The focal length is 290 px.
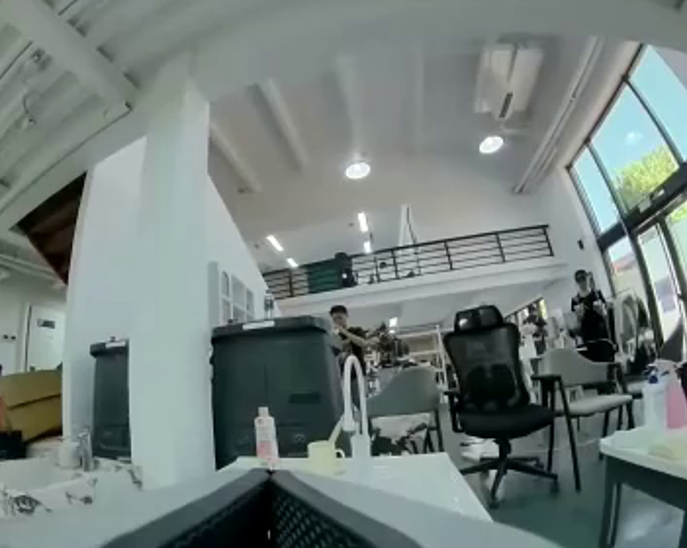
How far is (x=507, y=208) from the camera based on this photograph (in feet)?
20.66

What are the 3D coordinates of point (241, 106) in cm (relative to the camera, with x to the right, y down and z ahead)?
(-176.6, -323.3, 515.6)

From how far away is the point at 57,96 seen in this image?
121.8 centimetres

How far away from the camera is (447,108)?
18.001 ft

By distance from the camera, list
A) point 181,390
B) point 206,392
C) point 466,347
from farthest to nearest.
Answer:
point 466,347 → point 206,392 → point 181,390

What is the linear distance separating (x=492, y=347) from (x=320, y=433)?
1.43 metres

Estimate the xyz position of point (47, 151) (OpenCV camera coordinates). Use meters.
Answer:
(-1.970, -0.988, 1.411)

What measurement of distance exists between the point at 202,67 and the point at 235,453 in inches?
74.86

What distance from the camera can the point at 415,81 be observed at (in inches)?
197.33

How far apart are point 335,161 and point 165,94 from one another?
5.75 meters

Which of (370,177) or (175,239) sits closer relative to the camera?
(175,239)

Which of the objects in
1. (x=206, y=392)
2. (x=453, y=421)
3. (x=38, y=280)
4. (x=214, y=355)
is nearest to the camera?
(x=206, y=392)

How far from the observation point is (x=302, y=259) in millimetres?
6947

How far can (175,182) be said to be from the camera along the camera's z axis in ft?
3.47

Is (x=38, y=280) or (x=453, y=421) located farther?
(x=38, y=280)

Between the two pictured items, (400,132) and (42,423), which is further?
(400,132)

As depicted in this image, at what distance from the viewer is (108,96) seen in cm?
127.4

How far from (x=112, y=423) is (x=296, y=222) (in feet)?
19.95

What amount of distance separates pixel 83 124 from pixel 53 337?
3.29 m

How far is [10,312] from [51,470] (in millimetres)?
3509

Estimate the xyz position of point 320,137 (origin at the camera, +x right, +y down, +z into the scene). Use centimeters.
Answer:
(-41.4, -287.3, 615.3)

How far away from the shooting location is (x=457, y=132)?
600.4 cm

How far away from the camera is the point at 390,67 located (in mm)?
4752
